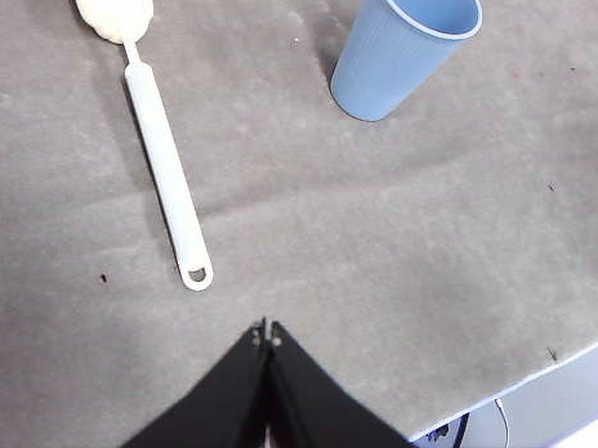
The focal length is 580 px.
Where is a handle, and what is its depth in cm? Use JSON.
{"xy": [169, 177], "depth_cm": 37.0}
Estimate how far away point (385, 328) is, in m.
0.39
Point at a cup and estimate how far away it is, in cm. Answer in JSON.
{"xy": [392, 54], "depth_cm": 40.9}
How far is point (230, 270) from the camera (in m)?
0.37
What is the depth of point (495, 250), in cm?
45.6
